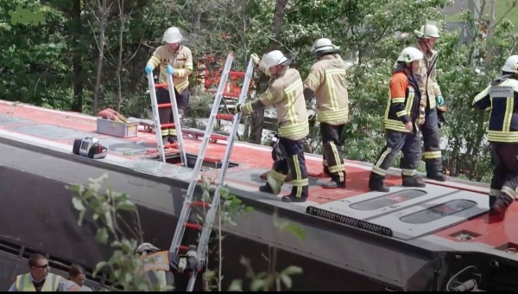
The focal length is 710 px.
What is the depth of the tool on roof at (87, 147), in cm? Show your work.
Endpoints: (73, 143), (107, 152)
True size ~ 33.5 cm
Size in the image = sqrt((107 - 73)**2 + (152 - 143)**2) = 35 px
Distance = focal length * true size / size in the image = 710 * 33.5 / 35 = 679.6 cm
